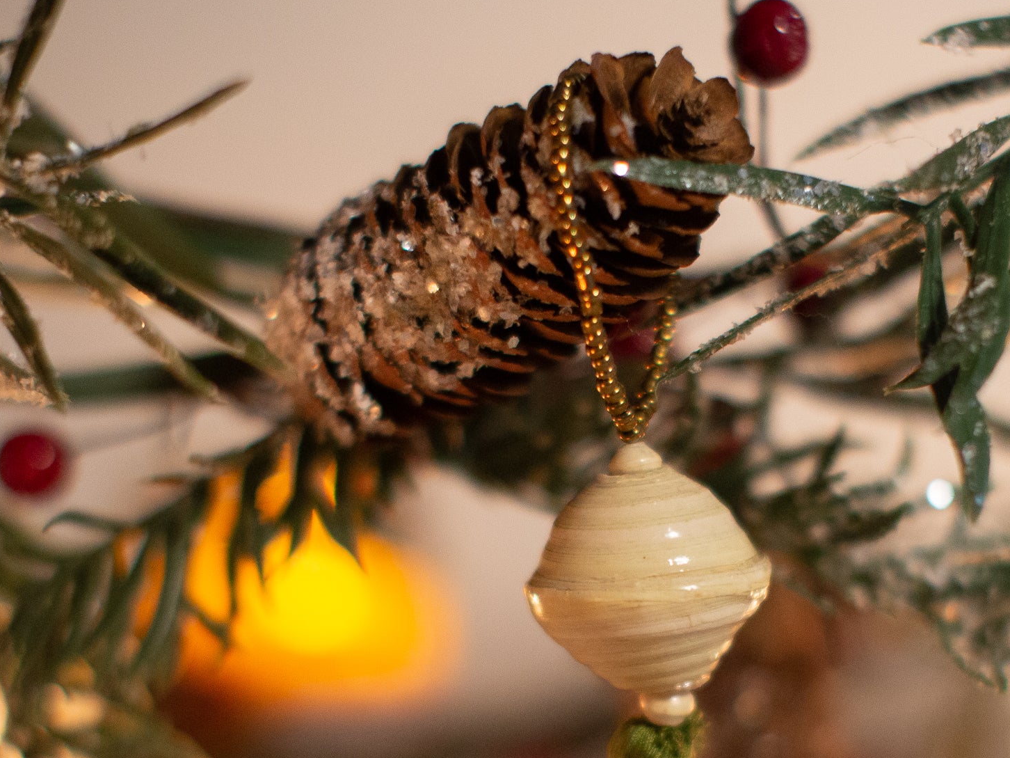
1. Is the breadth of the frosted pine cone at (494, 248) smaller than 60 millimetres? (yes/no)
Yes
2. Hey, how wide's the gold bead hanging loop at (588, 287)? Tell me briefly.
Just about 11 millimetres.
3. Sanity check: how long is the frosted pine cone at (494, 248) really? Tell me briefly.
62 millimetres or so.
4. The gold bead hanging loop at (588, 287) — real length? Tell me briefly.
around 42 millimetres
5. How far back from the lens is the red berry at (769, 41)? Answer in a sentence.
I'd estimate 237 millimetres.
